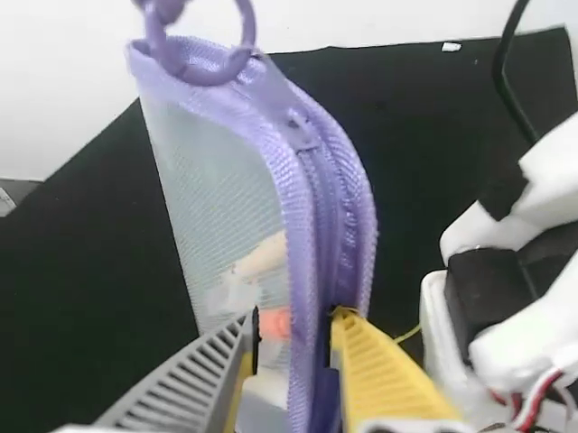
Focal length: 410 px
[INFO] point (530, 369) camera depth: 14.0 centimeters
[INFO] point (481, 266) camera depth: 18.1 centimeters
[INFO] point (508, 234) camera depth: 18.4 centimeters
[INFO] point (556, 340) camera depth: 13.4 centimeters
